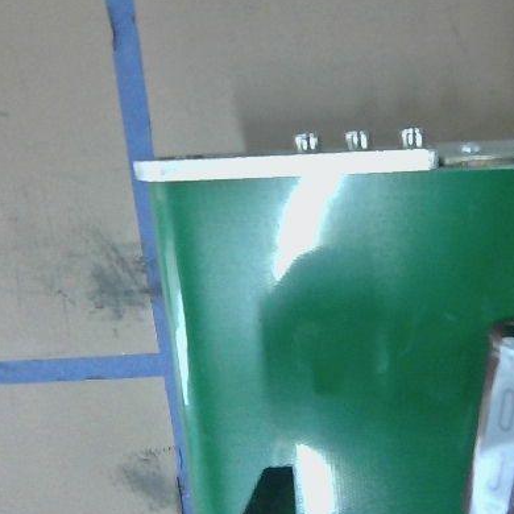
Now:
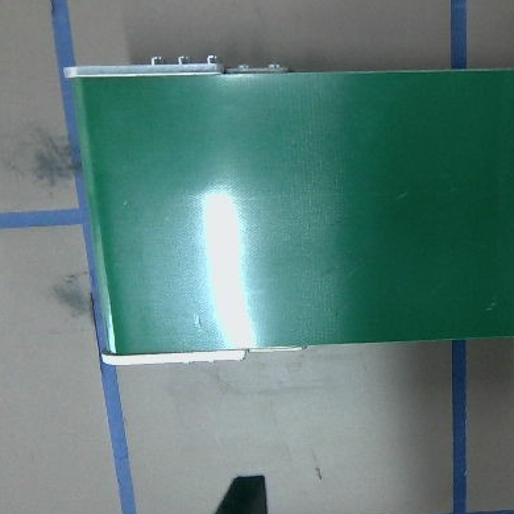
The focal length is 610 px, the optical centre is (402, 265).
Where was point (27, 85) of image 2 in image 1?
[75, 162]
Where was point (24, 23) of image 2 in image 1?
[69, 62]
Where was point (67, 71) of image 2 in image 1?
[142, 169]
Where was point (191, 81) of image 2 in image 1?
[375, 182]
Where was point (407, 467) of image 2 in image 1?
out of view
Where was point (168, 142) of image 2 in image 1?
[325, 296]
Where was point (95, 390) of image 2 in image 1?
out of view
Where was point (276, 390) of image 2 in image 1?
out of view
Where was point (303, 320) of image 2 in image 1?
out of view
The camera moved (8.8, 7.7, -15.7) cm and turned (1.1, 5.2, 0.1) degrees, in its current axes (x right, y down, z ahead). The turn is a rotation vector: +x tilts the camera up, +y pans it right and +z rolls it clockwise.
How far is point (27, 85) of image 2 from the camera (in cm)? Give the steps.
Match in image 1: (75, 162)
Lens distortion: small
With the camera's turn undone = (75, 162) rotated by (-1.1, -5.2, -0.1) degrees = (1, 169)
Disparity in y = 169 - 85 = 84 px
Pixels from centre = 169 - 265 = -96 px
Depth = (focal length * move down - pixels from centre * move ahead) / disparity = (610 * 7.7 - (-96) * (-15.7)) / 84 = (4697 - 1507.2) / 84 = 3189.8 / 84 = 38.0 cm
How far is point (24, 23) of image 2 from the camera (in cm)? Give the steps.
Match in image 1: (69, 62)
Lens distortion: small
With the camera's turn undone = (69, 62) rotated by (-1.1, -5.2, -0.1) degrees = (-5, 65)
Disparity in y = 65 - 23 = 42 px
Pixels from centre = 65 - 265 = -200 px
Depth = (focal length * move down - pixels from centre * move ahead) / disparity = (610 * 7.7 - (-200) * (-15.7)) / 42 = (4697 - 3140) / 42 = 1557 / 42 = 37.1 cm
